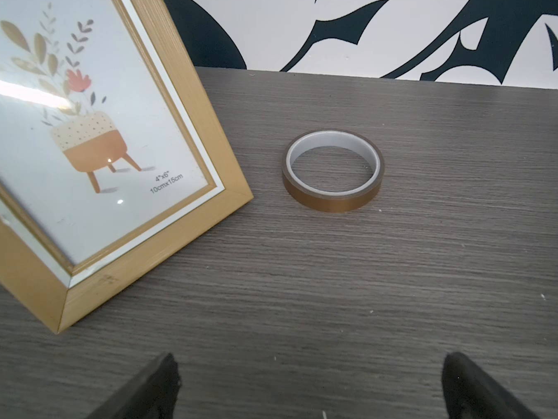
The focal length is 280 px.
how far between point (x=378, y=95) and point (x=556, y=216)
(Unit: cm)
Around 23cm.
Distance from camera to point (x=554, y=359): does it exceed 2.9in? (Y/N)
Y.
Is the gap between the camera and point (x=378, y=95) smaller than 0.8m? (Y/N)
Y.
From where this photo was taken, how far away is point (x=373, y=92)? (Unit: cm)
Around 36cm.
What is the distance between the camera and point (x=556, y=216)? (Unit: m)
Around 0.21m.
